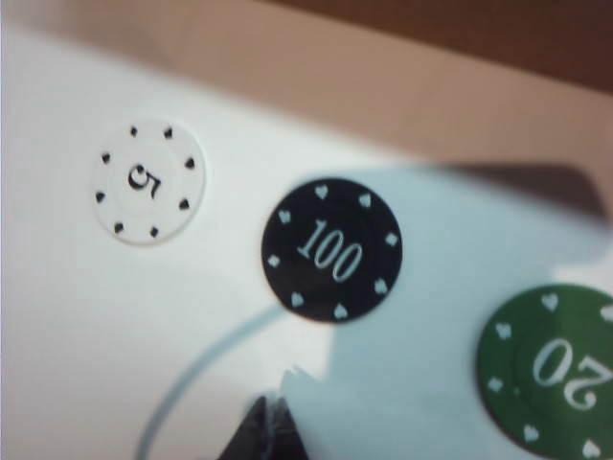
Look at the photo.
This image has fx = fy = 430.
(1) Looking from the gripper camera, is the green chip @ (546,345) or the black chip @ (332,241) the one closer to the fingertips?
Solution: The black chip
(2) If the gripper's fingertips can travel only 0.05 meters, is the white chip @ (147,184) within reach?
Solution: No
